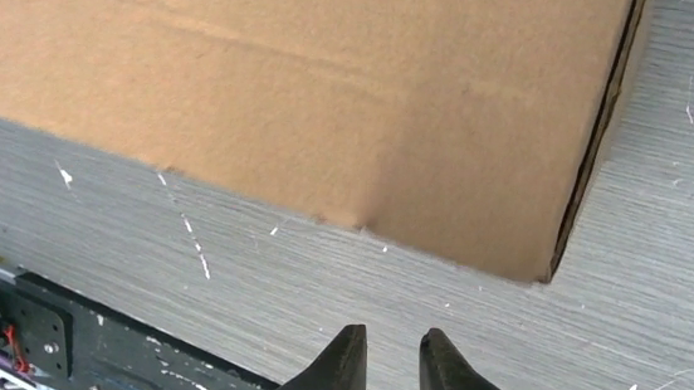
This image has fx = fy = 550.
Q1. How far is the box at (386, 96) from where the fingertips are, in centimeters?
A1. ~7.4 centimeters

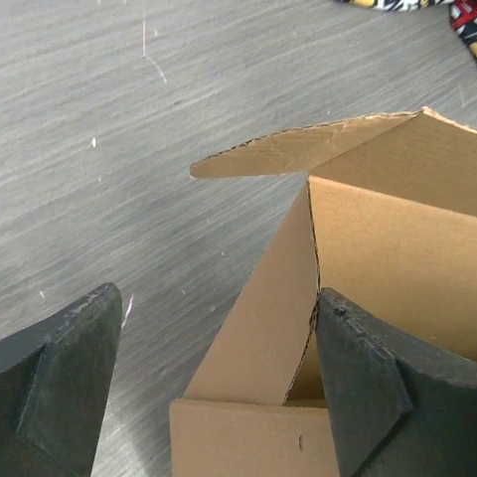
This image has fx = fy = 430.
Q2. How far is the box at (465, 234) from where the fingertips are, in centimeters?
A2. ~12.6 centimeters

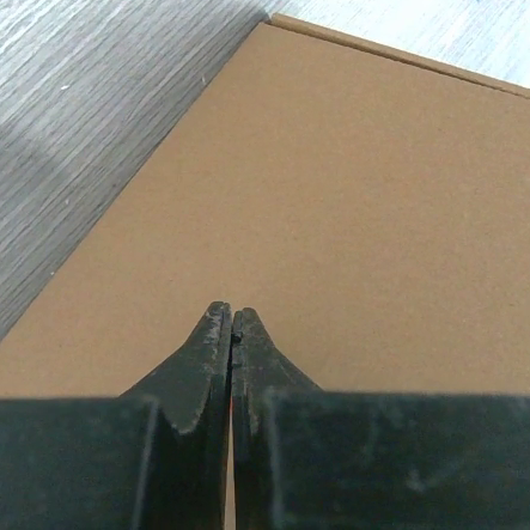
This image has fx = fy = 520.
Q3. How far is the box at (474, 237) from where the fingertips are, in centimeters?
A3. ~8.2 centimeters

